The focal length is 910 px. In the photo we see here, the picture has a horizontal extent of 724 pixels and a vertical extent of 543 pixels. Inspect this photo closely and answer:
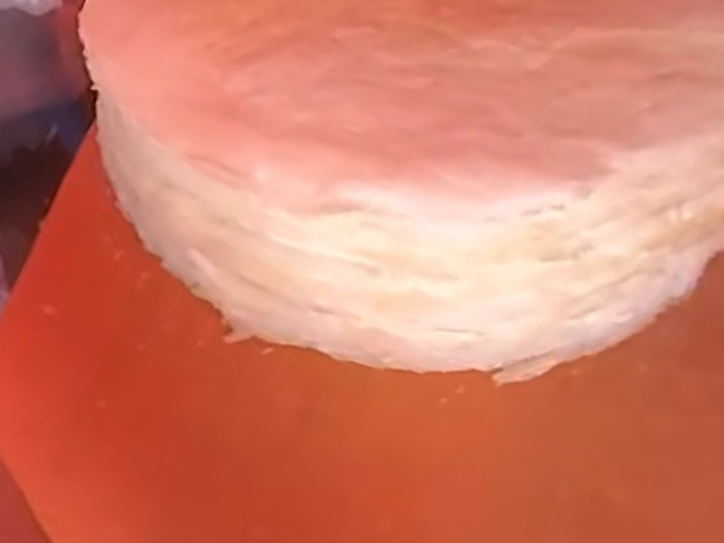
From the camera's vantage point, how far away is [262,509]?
42.9 centimetres

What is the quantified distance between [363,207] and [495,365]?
0.409 ft

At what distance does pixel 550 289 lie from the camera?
444 mm

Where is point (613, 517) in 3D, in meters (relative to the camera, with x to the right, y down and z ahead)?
(0.114, 0.113, 0.432)

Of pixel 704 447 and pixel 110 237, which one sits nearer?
pixel 704 447

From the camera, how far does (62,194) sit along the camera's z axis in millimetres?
537

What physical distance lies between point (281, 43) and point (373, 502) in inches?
9.06

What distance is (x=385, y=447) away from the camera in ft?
1.464

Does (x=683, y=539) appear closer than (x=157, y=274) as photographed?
Yes

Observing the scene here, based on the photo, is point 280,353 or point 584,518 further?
point 280,353

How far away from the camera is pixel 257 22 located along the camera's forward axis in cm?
47.7

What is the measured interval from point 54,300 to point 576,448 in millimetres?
281

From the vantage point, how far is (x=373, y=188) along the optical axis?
1.301 ft

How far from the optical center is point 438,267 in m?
0.424

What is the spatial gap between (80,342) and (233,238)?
104 millimetres

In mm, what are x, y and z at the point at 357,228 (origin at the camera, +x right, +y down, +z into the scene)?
(-3, -19, 416)

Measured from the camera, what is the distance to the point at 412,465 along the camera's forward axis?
17.33 inches

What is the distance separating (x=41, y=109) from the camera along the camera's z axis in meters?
1.475

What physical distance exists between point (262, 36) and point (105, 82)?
0.276 feet

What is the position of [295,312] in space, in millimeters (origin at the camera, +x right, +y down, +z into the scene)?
(-34, 21, 461)

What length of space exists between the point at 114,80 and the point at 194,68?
0.042 meters
